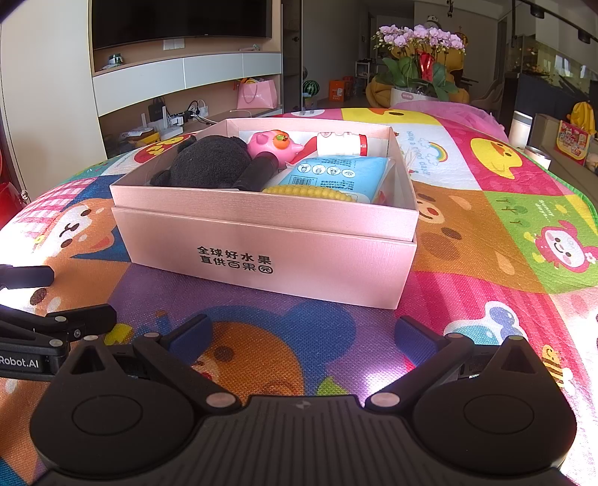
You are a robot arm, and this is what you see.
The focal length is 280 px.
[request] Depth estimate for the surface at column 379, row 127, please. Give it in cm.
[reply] The picture puts the surface at column 379, row 127 at a depth of 27.0 centimetres.
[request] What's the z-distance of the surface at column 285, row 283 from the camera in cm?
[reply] Measured from the camera, the surface at column 285, row 283 is 16.5 centimetres away.
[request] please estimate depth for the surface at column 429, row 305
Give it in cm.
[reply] By my estimate, the surface at column 429, row 305 is 16.4 centimetres from the camera.
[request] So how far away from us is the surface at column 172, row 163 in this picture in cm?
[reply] The surface at column 172, row 163 has a depth from the camera of 20.4 centimetres.
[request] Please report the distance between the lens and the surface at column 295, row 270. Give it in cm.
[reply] The surface at column 295, row 270 is at a depth of 15.7 centimetres.
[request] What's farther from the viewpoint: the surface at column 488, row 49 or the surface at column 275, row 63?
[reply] Of the surface at column 488, row 49 and the surface at column 275, row 63, the one sitting further away is the surface at column 488, row 49.
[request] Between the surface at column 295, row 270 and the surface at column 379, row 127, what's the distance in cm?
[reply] A string stretched from the surface at column 295, row 270 to the surface at column 379, row 127 would measure 20.2 centimetres.
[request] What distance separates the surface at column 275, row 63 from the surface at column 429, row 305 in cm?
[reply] Between the surface at column 275, row 63 and the surface at column 429, row 305, the distance is 241.3 centimetres.
